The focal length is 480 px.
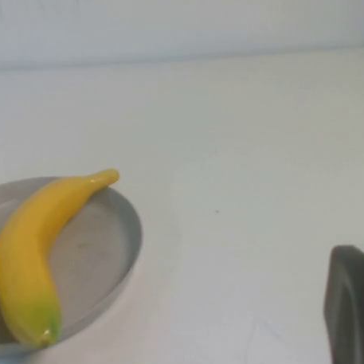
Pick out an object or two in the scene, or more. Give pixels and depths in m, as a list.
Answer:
- grey plate (99, 255): 0.367 m

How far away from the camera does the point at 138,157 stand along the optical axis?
1.589ft

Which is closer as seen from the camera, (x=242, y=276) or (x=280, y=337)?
(x=280, y=337)

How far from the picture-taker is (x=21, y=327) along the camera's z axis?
26.7cm

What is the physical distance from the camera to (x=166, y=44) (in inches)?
26.41

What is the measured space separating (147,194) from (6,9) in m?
0.356

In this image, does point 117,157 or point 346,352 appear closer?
point 346,352

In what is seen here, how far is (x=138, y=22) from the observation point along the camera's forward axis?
648 millimetres

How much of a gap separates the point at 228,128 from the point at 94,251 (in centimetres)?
22.8

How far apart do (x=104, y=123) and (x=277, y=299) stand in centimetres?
30.2

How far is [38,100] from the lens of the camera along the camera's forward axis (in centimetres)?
59.5

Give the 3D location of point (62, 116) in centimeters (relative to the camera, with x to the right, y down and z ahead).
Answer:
(-13.9, -7.6, 55.9)

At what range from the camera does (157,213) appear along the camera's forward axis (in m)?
0.411

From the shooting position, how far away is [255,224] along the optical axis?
397 mm

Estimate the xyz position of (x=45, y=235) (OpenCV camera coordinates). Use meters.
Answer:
(-0.096, 0.038, 0.338)

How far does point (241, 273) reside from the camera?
35.1 centimetres

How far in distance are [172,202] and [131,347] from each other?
0.494 ft

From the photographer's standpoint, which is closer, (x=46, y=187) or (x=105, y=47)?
(x=46, y=187)
